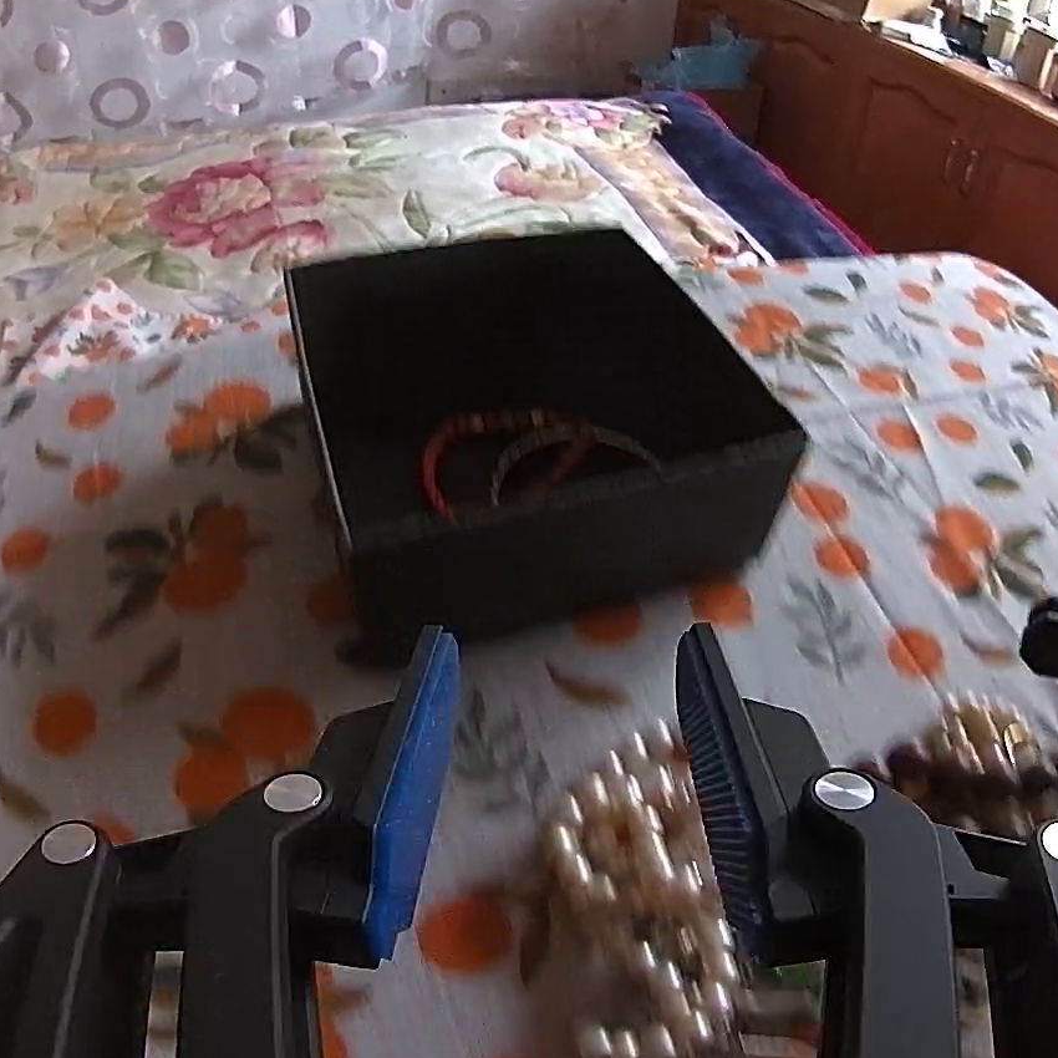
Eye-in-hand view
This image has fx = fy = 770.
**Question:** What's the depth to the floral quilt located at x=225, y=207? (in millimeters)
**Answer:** 960 mm

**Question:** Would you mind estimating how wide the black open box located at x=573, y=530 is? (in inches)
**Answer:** 6 in

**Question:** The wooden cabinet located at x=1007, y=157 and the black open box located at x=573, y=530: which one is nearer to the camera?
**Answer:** the black open box

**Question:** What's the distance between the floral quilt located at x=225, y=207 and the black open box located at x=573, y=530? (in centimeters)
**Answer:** 98 cm

